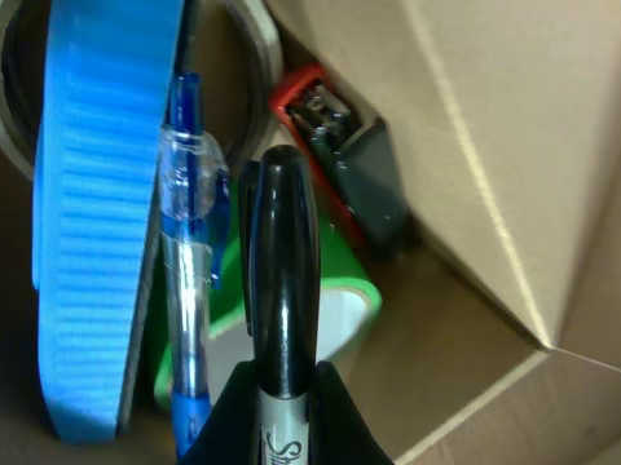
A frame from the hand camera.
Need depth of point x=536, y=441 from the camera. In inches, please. 20.6
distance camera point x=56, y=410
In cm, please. 11.0
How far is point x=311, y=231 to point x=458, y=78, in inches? 2.0
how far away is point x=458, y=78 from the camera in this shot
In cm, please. 9.5
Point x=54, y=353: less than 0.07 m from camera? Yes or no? No
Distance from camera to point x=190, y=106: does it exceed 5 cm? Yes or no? Yes
